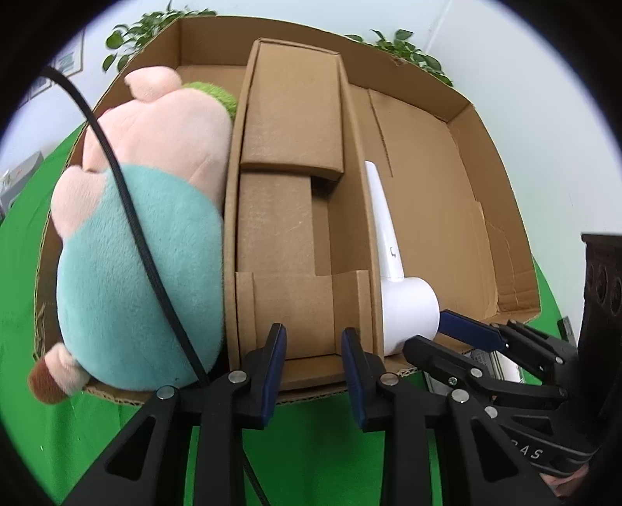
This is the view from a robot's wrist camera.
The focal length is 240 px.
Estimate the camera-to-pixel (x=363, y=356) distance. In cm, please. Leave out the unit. 9.0
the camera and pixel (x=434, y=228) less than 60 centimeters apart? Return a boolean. true
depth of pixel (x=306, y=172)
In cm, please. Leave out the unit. 15.4
